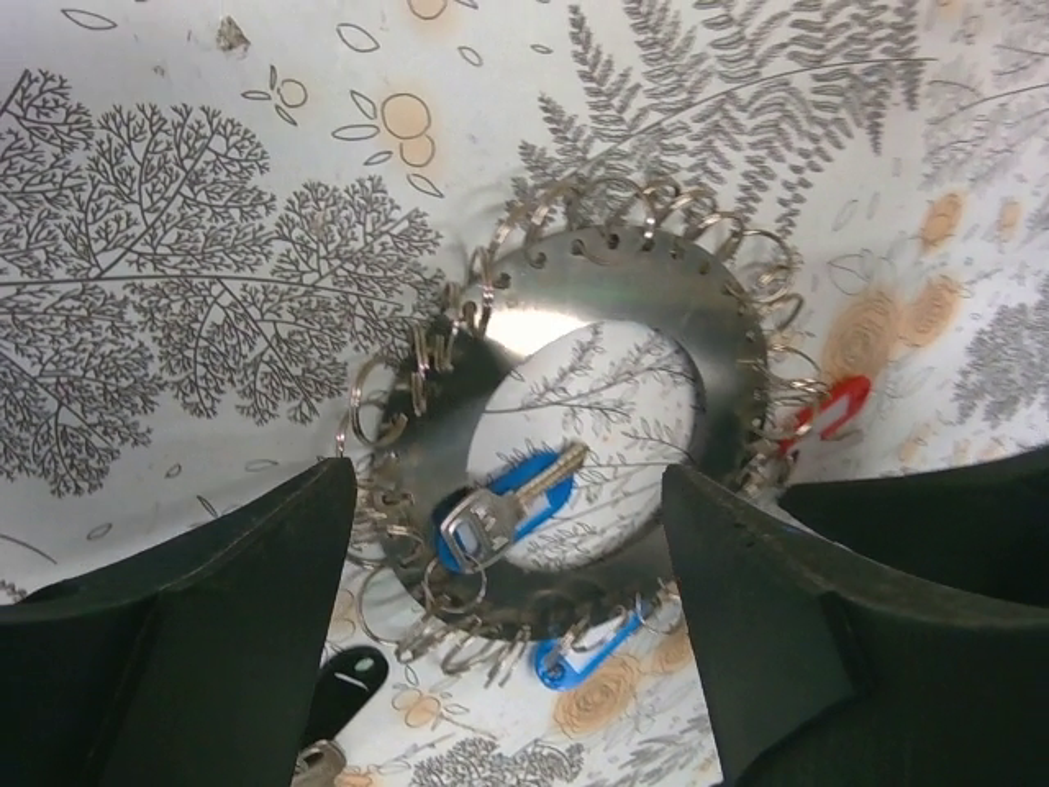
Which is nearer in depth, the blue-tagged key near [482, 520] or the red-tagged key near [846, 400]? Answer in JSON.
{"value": "blue-tagged key"}
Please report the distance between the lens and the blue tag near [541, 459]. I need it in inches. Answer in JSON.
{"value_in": 7.8}
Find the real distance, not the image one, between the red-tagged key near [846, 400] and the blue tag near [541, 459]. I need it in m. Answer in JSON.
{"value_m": 0.140}
